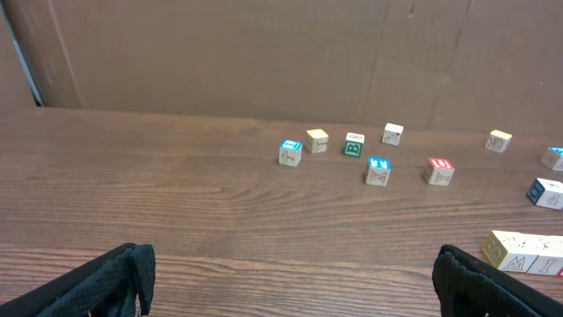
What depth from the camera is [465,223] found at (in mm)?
360

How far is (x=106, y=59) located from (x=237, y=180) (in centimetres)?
42.9

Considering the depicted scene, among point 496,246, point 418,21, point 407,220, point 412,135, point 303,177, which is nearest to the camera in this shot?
point 496,246

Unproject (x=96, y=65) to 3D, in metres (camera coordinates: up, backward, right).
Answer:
(0.200, -0.605, -0.399)

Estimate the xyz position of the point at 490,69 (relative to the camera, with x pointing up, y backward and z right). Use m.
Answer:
(0.177, -0.555, 0.408)

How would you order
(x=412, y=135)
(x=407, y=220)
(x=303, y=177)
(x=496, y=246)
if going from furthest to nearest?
(x=412, y=135) → (x=303, y=177) → (x=407, y=220) → (x=496, y=246)

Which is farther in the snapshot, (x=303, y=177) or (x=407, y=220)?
(x=303, y=177)

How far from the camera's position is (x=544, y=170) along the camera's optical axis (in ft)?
1.603

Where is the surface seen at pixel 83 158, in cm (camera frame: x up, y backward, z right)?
(0.1, -44.3, -31.2)

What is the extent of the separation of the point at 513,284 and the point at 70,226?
0.391 meters

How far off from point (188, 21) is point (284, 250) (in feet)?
1.542

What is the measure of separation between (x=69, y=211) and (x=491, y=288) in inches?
16.20

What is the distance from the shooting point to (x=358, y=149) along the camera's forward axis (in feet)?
1.590

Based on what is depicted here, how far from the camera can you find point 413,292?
27.2 cm

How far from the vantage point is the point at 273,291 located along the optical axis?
265 mm

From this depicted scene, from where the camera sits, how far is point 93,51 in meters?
0.590

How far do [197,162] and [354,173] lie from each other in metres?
0.247

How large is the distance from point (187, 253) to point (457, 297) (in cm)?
26.9

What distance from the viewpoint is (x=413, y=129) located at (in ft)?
2.012

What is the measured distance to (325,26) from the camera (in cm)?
53.1

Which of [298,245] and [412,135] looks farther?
[412,135]

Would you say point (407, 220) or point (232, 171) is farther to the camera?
point (232, 171)

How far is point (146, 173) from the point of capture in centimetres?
41.6
